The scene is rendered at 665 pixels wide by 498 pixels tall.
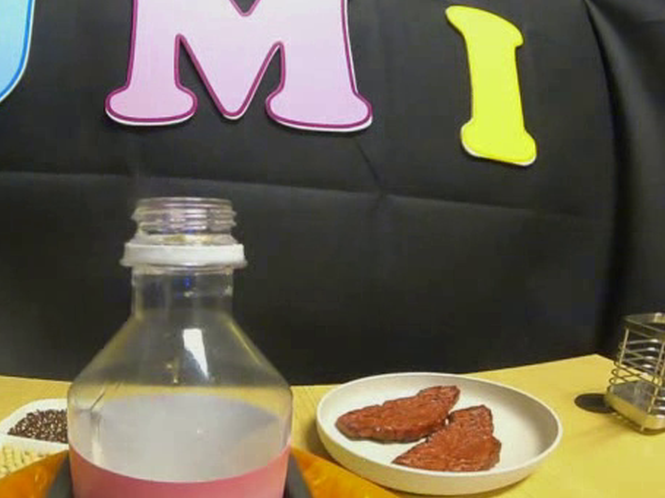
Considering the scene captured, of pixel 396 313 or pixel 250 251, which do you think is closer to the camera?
pixel 250 251

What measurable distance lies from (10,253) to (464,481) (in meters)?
0.548

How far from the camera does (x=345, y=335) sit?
0.625 meters

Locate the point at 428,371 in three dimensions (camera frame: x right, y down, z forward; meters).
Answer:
(0.150, 0.200, 0.678)

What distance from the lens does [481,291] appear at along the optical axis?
2.299ft

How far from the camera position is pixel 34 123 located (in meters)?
0.484

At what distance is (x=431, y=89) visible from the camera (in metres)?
0.658

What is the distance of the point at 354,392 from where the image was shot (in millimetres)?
389

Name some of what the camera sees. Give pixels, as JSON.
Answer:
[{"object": "clear bottle", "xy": [179, 447]}]

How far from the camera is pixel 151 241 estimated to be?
107 millimetres

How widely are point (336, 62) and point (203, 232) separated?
569 mm

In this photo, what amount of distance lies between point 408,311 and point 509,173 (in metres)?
0.294

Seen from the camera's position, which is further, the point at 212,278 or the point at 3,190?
the point at 3,190

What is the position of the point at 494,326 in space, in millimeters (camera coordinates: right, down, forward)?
(261, 132, 717)

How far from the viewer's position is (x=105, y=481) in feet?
0.294

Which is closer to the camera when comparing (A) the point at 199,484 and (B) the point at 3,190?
(A) the point at 199,484

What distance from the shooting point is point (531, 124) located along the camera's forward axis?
28.72 inches

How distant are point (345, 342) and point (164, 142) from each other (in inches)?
14.66
